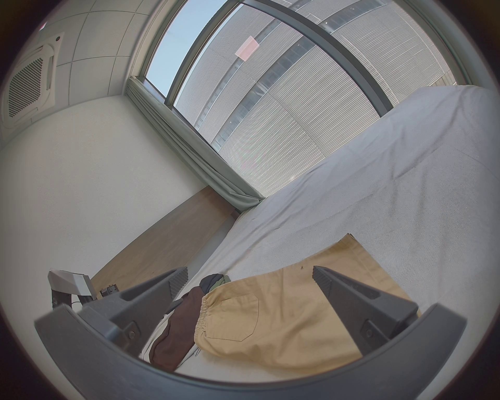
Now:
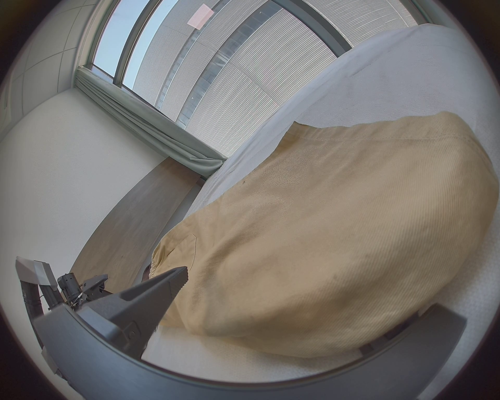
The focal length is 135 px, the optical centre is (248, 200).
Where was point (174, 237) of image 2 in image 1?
[232, 289]
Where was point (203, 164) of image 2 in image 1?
[241, 199]
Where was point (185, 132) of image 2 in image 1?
[228, 167]
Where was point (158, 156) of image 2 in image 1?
[199, 183]
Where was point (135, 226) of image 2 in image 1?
[170, 247]
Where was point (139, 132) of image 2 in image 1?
[185, 158]
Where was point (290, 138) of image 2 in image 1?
[342, 244]
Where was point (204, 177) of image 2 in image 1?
[238, 210]
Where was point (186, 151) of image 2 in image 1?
[226, 185]
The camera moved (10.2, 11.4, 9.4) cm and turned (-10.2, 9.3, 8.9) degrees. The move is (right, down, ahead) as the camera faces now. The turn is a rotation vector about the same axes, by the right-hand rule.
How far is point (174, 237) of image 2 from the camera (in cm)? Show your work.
In image 1: (232, 289)
Lens distortion: too large to triangulate
Estimated depth ≈ 28.2 cm
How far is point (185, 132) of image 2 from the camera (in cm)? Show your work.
In image 1: (228, 167)
Lens distortion: too large to triangulate
Estimated depth ≈ 100.0 cm
